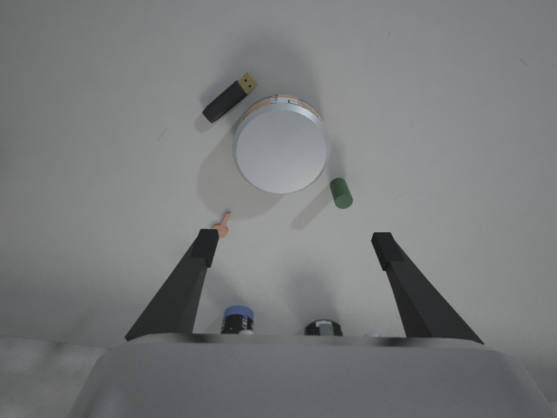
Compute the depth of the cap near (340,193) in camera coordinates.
251 mm
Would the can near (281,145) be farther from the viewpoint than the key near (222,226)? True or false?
false
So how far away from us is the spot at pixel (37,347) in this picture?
480 mm
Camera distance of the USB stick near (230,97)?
216 mm
